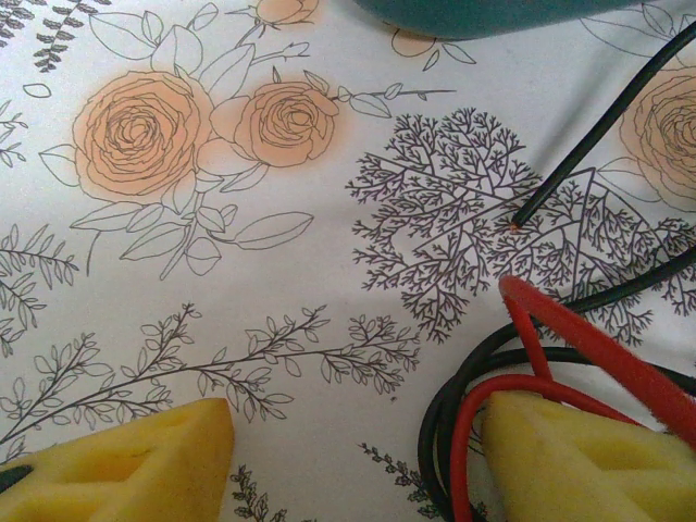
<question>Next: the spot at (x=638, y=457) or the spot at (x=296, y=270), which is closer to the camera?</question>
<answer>The spot at (x=638, y=457)</answer>
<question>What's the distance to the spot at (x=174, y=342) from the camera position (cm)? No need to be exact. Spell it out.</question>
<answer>Ten centimetres</answer>
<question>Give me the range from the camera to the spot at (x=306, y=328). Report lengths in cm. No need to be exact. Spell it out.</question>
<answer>Ten centimetres</answer>
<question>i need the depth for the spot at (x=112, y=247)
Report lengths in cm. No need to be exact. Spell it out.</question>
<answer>Eleven centimetres</answer>
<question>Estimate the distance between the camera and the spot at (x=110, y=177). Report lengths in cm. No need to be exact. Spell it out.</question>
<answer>Eleven centimetres</answer>
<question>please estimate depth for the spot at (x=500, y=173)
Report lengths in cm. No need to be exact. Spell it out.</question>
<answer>Eleven centimetres</answer>
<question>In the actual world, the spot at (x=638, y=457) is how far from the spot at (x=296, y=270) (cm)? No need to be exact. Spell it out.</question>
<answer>Eight centimetres</answer>
